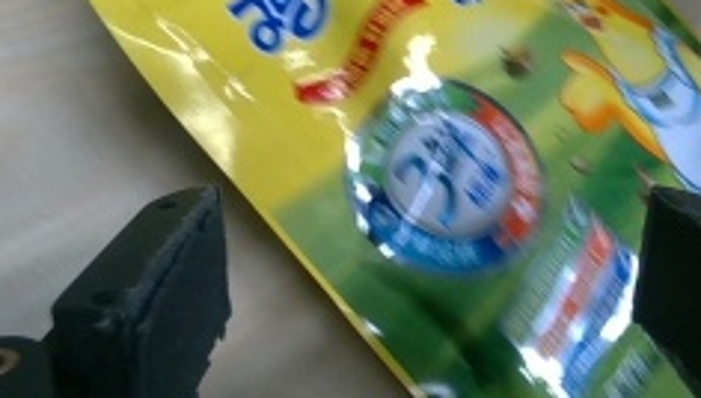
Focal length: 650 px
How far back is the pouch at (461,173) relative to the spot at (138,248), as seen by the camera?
2.1in
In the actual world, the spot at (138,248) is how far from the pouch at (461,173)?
2.9in
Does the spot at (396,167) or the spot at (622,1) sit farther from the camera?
the spot at (622,1)
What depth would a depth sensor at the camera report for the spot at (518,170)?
5.3in
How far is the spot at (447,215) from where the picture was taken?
5.1in
